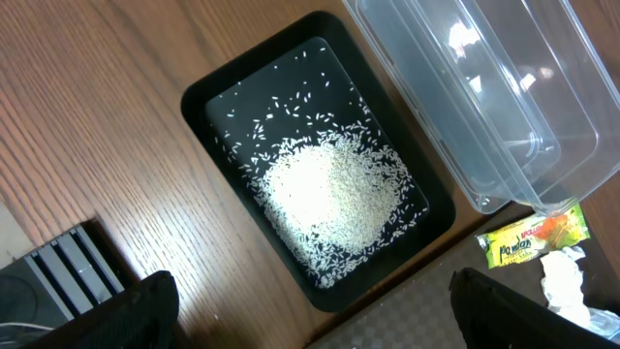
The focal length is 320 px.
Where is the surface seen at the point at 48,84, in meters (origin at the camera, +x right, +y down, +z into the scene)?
(-0.269, -0.092, 0.317)

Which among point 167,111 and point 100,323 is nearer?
point 100,323

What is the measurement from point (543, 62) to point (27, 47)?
53.9 centimetres

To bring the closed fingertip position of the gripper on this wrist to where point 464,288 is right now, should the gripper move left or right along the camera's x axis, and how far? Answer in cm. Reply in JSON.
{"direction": "right", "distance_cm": 4.4}

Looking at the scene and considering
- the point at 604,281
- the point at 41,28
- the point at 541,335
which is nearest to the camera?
the point at 541,335

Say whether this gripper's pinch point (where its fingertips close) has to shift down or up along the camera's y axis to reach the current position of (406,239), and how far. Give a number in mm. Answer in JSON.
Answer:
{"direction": "down", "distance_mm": 42}

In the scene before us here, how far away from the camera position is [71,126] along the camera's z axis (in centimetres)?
31.9

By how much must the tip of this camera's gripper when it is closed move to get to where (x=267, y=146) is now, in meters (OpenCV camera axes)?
(-0.048, -0.065, 0.250)

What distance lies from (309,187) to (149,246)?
0.593 ft

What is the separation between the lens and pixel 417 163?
1.202ft

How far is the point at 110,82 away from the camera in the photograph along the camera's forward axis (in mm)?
324

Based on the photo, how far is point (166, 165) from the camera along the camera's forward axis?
13.07 inches

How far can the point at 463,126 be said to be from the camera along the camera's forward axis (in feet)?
1.034

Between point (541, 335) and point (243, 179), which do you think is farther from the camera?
point (243, 179)

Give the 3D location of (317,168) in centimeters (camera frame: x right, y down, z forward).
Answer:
(0.5, -0.8, 35.3)

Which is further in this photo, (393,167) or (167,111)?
(393,167)

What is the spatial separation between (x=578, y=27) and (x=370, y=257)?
1.000ft

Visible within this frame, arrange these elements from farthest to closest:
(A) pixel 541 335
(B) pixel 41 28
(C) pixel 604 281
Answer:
(C) pixel 604 281 > (B) pixel 41 28 > (A) pixel 541 335

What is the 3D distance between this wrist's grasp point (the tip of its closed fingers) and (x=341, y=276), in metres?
0.278

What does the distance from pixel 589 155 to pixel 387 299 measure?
0.262 meters

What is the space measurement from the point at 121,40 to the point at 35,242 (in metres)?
0.225

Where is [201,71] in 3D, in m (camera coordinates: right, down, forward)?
(-0.120, -0.111, 0.336)

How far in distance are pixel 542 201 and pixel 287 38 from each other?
29.9cm

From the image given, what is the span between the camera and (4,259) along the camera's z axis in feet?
1.018

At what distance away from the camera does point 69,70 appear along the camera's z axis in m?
0.319

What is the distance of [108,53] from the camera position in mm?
324

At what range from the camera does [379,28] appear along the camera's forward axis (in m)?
0.352
